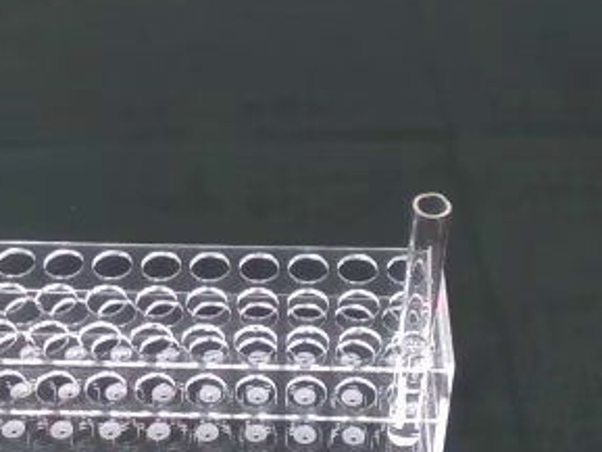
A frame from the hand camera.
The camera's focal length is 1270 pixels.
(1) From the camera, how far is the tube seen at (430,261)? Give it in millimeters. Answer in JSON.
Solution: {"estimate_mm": 582}
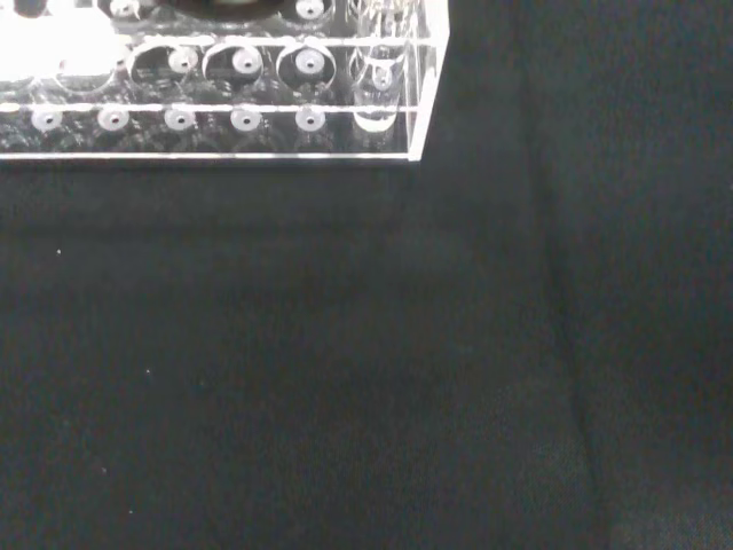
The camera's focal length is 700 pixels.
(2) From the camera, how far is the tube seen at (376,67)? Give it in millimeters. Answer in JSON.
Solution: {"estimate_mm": 264}
